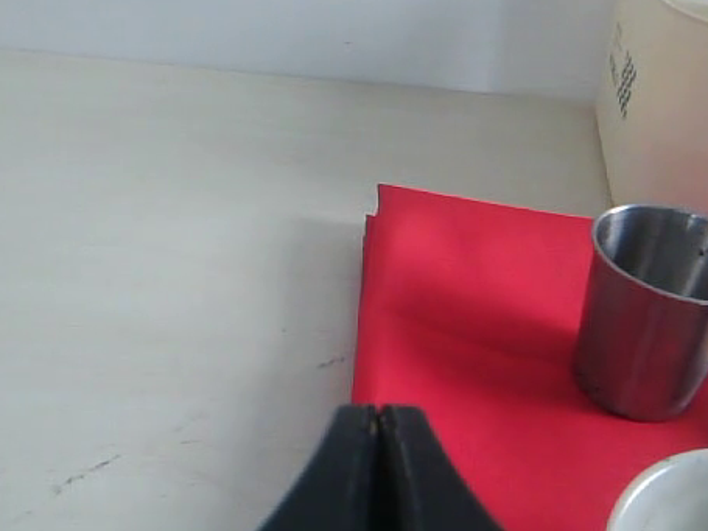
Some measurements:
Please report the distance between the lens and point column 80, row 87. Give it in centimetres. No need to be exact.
63 cm
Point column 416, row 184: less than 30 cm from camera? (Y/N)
N
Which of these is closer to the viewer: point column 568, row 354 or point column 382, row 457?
point column 382, row 457
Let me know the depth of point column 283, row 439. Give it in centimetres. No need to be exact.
35 cm
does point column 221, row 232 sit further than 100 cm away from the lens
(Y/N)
N
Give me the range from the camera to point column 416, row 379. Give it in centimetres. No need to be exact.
37 cm
